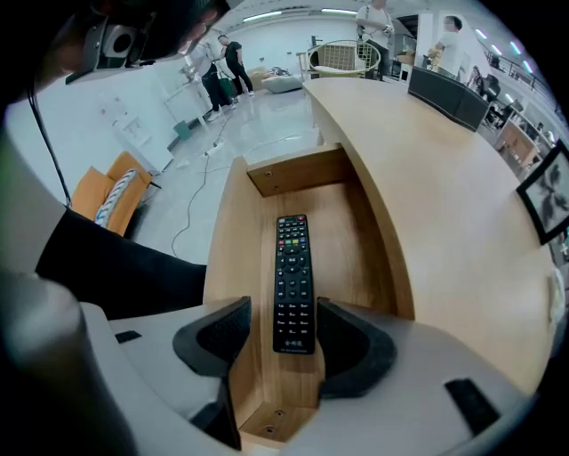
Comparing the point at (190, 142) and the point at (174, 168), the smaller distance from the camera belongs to the point at (174, 168).
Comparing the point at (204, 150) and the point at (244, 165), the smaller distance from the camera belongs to the point at (244, 165).
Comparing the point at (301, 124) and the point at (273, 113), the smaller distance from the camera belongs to the point at (301, 124).
